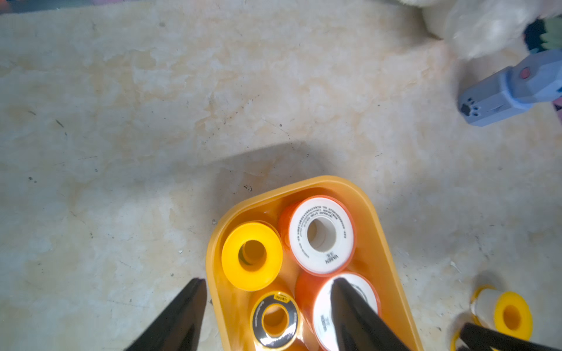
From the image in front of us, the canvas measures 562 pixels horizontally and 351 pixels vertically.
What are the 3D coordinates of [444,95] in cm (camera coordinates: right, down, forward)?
(27.2, -11.9, 31.0)

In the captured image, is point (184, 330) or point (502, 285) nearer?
point (184, 330)

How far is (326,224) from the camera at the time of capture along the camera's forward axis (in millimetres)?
203

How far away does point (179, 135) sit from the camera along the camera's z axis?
23.7 cm

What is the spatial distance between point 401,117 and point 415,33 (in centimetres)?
14.7

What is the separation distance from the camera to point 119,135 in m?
0.227

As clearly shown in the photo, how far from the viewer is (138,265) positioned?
0.209 m

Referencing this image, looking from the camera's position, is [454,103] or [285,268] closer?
[285,268]

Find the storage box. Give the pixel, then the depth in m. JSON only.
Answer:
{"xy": [306, 182], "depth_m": 0.183}

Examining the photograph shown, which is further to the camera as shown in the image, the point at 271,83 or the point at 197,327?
the point at 271,83

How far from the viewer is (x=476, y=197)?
289 millimetres

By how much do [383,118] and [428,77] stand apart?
0.367 feet

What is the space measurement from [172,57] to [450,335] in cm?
48.7

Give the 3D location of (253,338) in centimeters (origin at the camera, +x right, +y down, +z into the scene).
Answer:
(-2.0, 15.0, 19.3)

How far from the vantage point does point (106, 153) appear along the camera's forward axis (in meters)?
0.222

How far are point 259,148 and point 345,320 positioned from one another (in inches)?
7.73

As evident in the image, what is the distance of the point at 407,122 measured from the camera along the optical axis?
0.291 meters

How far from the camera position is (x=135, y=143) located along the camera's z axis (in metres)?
0.228
